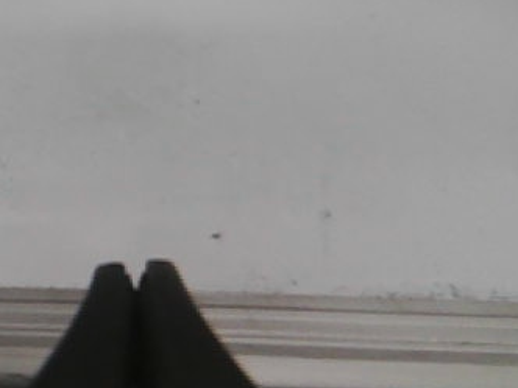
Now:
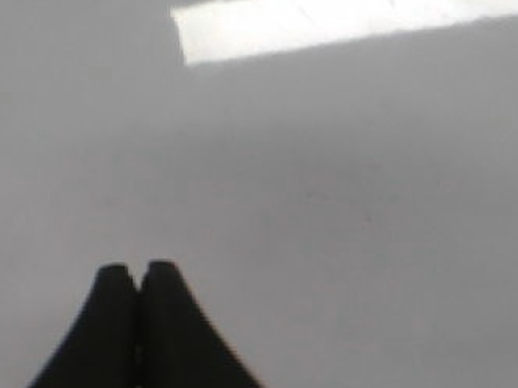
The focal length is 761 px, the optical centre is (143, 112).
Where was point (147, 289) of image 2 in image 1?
on the gripper
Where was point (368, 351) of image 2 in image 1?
out of view
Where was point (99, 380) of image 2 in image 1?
on the gripper
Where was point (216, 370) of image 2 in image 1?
on the gripper
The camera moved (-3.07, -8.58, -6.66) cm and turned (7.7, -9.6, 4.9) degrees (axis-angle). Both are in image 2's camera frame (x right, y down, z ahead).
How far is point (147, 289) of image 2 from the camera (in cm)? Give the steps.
Match in image 1: it moves with the camera, so can't triangulate
Depth ~ 10.5 cm
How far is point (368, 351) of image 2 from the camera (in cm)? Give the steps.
Match in image 1: out of view, so can't triangulate
Depth ~ 24.6 cm
